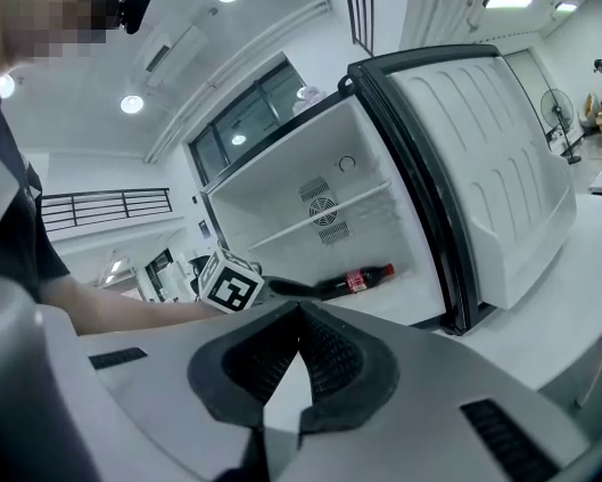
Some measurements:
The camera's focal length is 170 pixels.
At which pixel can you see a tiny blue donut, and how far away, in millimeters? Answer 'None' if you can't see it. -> None
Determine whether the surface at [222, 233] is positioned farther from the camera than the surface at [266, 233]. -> No
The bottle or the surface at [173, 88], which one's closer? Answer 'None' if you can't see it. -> bottle
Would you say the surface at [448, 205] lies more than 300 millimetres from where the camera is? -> No
